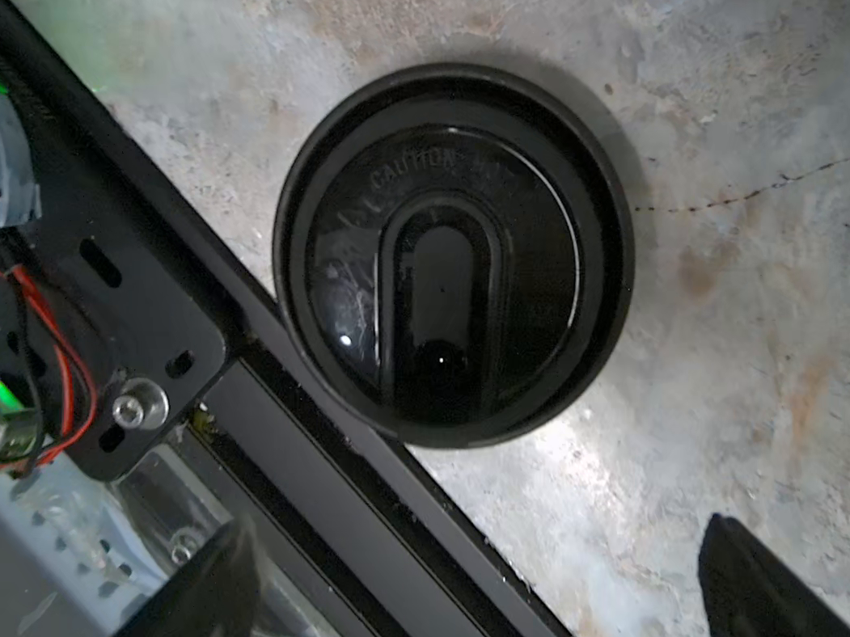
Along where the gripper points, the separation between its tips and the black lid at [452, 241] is 45 millimetres.
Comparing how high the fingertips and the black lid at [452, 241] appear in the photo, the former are lower.
